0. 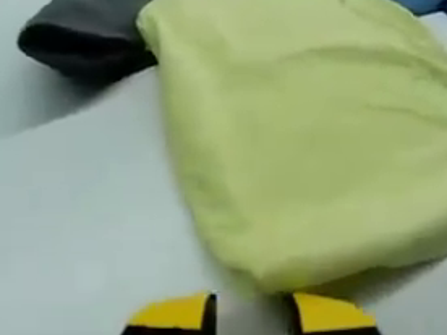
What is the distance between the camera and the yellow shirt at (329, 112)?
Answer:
Close to 219 millimeters.
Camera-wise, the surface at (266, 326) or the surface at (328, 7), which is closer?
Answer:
Should be the surface at (266, 326).
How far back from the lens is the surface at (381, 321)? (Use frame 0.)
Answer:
140 millimeters, roughly.
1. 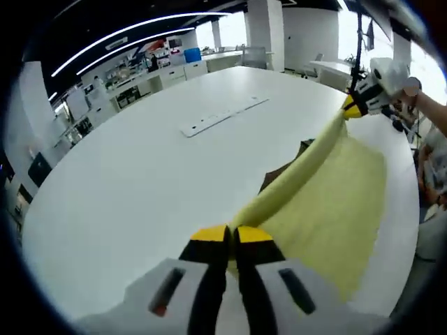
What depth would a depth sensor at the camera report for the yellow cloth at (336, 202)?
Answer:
It's roughly 157 millimeters from the lens.
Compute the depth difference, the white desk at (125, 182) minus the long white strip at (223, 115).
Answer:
-131 millimeters, approximately.
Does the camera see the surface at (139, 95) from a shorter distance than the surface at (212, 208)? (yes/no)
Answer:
no
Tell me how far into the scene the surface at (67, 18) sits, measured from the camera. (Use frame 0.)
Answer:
Around 203 millimeters.
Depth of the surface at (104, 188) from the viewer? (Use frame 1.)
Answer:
It's about 247 millimeters away.
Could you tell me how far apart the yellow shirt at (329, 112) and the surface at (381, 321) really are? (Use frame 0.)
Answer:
The distance is about 137 millimeters.
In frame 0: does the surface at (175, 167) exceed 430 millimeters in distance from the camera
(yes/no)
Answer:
no
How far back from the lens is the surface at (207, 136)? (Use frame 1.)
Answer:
That's 326 millimeters.
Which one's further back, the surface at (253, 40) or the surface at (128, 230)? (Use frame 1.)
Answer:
The surface at (253, 40), it's more distant.
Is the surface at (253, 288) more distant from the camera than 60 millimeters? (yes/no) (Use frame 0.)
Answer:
yes
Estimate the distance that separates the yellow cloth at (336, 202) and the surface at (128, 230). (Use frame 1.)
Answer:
~314 millimeters
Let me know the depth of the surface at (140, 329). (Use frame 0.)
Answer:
About 90 millimeters.
